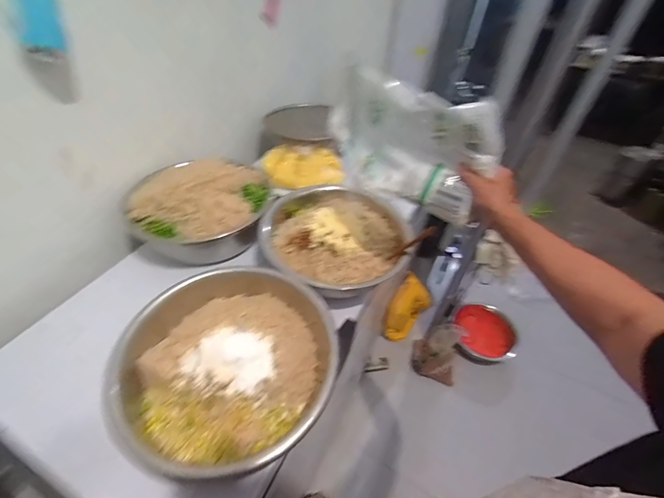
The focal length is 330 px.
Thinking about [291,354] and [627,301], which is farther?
[291,354]

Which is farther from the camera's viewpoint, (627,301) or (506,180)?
(506,180)

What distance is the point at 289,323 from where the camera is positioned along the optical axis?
27.77 inches

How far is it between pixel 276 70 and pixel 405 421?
1717 mm

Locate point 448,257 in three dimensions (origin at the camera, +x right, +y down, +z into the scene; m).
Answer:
(0.754, 0.056, 2.112)

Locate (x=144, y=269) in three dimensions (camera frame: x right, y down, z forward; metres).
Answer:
(-0.525, 0.058, 0.918)

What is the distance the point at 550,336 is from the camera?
1619 mm

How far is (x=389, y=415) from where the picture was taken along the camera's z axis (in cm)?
155.0

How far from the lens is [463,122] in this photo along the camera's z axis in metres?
0.511

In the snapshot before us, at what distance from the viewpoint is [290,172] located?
119.8 centimetres

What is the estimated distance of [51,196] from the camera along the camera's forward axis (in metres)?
0.884

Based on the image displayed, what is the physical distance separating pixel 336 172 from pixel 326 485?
1278 millimetres

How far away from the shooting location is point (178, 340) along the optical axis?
26.10 inches

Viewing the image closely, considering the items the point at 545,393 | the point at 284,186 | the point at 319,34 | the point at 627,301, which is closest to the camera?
the point at 627,301

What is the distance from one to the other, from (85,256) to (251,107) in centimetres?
95.6

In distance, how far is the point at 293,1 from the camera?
49.09 inches

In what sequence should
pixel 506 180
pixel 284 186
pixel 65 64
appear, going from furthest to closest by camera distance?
pixel 284 186 > pixel 65 64 > pixel 506 180

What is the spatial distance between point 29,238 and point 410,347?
1508mm

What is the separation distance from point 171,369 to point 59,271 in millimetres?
522

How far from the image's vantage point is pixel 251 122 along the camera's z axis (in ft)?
5.141

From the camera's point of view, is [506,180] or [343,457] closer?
[506,180]

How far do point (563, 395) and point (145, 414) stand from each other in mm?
1751

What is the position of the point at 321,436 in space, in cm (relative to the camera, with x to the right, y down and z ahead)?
(-4.4, 83.1, 144.6)
